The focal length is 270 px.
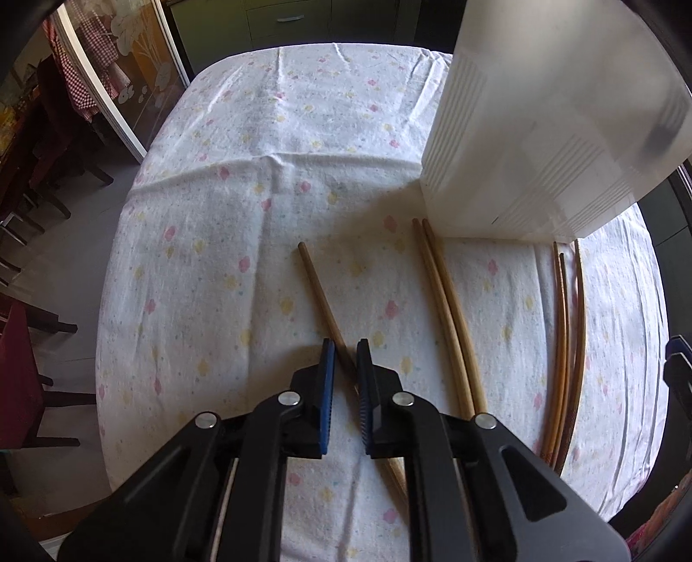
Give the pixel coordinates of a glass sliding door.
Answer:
(121, 82)

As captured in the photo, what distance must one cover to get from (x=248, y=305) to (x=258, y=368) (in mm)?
34

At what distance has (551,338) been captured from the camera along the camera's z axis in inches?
5.20

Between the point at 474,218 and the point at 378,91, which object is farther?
the point at 378,91

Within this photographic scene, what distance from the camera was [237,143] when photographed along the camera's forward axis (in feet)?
0.566

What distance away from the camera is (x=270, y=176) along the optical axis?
161 mm

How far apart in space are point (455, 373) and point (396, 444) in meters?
0.073

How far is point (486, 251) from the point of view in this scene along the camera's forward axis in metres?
0.147

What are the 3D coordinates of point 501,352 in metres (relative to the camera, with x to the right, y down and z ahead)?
(0.090, 0.040, 0.130)

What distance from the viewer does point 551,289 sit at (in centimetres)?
14.2

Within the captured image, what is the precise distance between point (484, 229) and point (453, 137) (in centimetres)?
6.2

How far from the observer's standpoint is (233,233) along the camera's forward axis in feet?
0.487

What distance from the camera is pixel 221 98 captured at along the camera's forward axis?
195mm

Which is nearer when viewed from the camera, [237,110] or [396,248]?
[396,248]

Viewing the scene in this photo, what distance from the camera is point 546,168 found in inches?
3.19

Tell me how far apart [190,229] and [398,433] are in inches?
6.38

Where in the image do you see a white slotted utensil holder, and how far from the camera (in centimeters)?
(532, 143), 7.0 centimeters

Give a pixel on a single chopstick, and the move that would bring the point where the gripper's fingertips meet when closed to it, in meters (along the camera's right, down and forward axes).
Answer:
[320,298], offset (-0.012, -0.027, 0.008)

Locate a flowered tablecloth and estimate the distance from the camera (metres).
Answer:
[268, 130], 0.175 metres

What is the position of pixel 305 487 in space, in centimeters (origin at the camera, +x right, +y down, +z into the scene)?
(-2.0, 10.6, 10.8)

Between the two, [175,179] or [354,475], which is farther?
[175,179]
